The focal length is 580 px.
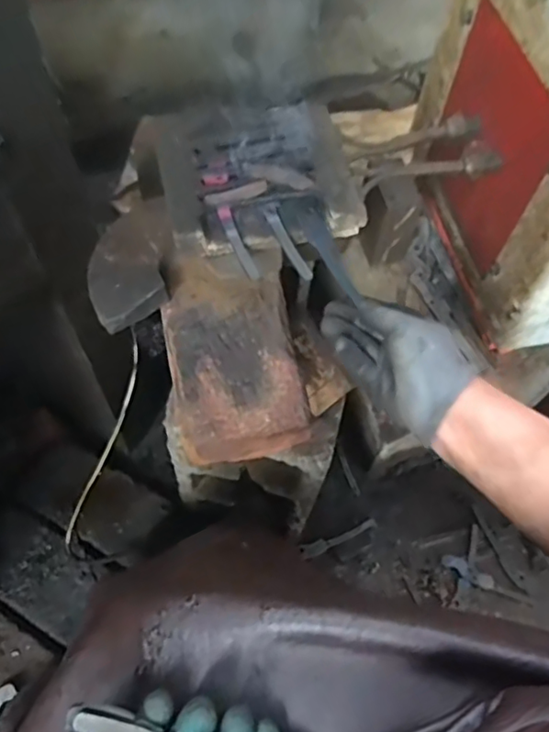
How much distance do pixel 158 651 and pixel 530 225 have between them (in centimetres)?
47.4

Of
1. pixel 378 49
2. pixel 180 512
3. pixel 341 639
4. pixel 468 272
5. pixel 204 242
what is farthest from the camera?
pixel 378 49

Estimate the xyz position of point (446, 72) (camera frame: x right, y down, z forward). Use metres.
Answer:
(0.194, -0.332, 0.651)

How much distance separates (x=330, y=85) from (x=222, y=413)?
1.08 metres

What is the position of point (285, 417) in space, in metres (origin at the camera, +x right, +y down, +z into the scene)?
(0.010, 0.046, 0.510)

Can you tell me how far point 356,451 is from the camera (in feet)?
3.20

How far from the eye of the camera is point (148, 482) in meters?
0.98

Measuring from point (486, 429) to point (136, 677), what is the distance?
11.49 inches

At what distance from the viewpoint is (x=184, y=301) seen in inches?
22.22

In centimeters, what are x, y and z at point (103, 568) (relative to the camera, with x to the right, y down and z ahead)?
(-25.4, 30.0, 85.4)

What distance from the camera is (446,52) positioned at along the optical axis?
2.114ft

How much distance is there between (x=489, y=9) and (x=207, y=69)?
891 millimetres

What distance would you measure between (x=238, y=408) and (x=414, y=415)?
0.16 metres

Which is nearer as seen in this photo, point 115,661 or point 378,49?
point 115,661

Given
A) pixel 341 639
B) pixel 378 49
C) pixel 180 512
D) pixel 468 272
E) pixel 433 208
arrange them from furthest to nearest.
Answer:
pixel 378 49 → pixel 180 512 → pixel 433 208 → pixel 468 272 → pixel 341 639

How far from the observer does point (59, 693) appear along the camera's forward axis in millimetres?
394

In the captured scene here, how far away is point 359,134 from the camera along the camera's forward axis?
4.326 feet

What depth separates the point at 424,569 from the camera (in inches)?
35.94

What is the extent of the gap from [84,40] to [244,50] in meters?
0.35

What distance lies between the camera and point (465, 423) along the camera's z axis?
1.334 feet

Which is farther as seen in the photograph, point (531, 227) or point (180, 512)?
point (180, 512)

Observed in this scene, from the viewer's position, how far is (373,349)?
1.597 ft

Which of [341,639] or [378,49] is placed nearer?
[341,639]
